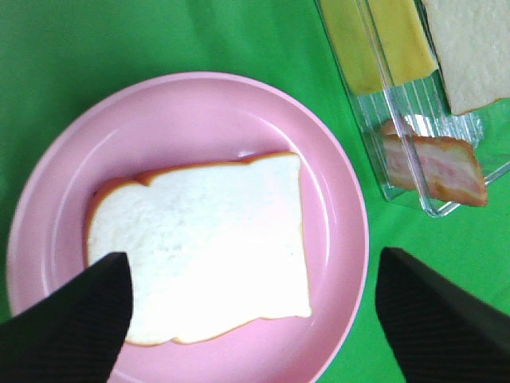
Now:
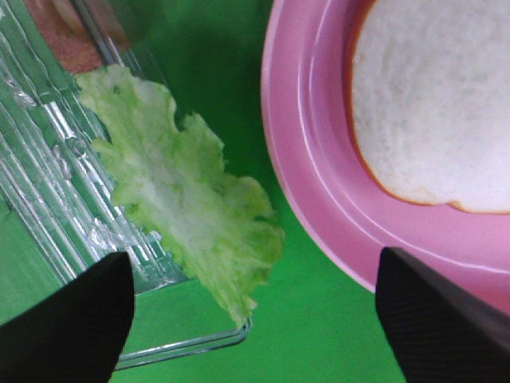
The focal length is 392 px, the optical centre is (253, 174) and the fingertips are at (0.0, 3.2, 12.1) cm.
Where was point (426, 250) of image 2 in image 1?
[153, 381]
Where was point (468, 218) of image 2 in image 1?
[184, 348]
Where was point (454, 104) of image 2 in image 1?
[164, 266]
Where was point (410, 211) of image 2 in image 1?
[143, 352]
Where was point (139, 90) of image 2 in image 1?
out of view
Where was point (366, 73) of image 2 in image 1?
[100, 250]
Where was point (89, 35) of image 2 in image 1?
out of view
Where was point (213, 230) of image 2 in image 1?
out of view
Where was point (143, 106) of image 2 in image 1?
out of view
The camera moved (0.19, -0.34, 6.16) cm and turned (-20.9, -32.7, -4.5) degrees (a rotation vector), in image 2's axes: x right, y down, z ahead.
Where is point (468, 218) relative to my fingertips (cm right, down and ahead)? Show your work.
Same point in image 1: (184, 348)
Lens distortion: too large to triangulate
Depth by eye ≈ 17.8 cm
Right of the camera ≈ 9.6 cm
Down from the camera ≈ 2.0 cm
Offset = (right, down, depth) - fingertips = (9.6, 2.0, 17.8) - (0.0, 3.2, 12.1) = (9.6, -1.2, 5.7) cm
Would the fingertips close on that exact spot? no
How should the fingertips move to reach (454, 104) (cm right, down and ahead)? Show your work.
Same point in image 1: (164, 266)
Lens distortion: small
With the camera's turn undone = (164, 266) rotated by (20.9, 32.7, 4.5) degrees = (396, 120)
Disparity in x = 396 - 454 = -58 px
Pixels from centre = 396 - 253 = 143 px
Depth = (focal length × move right - pixels from centre × move ahead) / disparity = (392 × 0.19 - 143 × 6.16) / (-58) = (74.48 - 880.88) / (-58) = -806.4 / (-58) = 13.9 cm
Right of the camera ≈ 7.0 cm
Down from the camera ≈ -2.4 cm
Offset = (right, down, depth) - fingertips = (7.0, -2.4, 13.9) - (0.0, 3.2, 12.1) = (7.0, -5.6, 1.8) cm
Would the fingertips close on that exact spot? no
